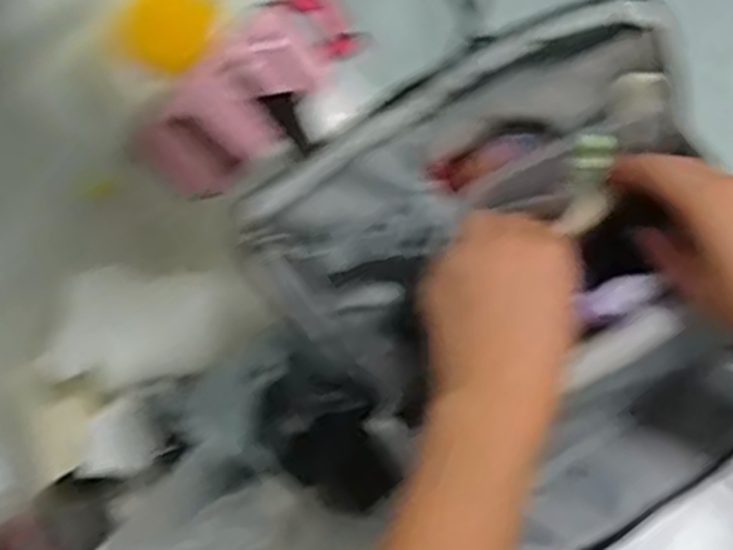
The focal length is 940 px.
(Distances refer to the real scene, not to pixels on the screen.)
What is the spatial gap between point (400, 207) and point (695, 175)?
146 mm

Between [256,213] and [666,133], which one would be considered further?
[666,133]

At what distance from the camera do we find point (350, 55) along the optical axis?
0.680 m

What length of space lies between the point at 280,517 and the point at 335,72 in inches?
12.19

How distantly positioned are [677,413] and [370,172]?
24.1 cm

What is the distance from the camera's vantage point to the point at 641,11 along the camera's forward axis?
0.422m

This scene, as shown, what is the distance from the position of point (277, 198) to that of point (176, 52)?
27.2cm

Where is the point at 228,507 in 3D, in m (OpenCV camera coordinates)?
(-0.089, 0.152, 0.646)

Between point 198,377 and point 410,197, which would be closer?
point 410,197

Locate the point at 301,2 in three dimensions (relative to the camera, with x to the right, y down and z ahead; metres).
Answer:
(-0.045, -0.190, 0.651)

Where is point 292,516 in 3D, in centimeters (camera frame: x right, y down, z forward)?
(-4.8, 16.0, 65.0)

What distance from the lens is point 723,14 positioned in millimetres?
1702

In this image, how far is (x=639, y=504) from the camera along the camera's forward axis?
0.518m

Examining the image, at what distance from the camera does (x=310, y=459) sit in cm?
65.8

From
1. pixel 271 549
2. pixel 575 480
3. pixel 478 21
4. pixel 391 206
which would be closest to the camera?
pixel 391 206

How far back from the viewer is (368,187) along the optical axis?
0.445 m

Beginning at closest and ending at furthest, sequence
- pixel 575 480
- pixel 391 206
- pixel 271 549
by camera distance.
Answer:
pixel 391 206 < pixel 575 480 < pixel 271 549

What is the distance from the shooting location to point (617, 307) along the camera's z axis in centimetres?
45.3

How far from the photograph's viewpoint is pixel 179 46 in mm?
654

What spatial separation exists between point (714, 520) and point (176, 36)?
3.740ft

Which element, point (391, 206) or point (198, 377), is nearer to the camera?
point (391, 206)

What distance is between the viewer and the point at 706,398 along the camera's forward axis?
535 millimetres
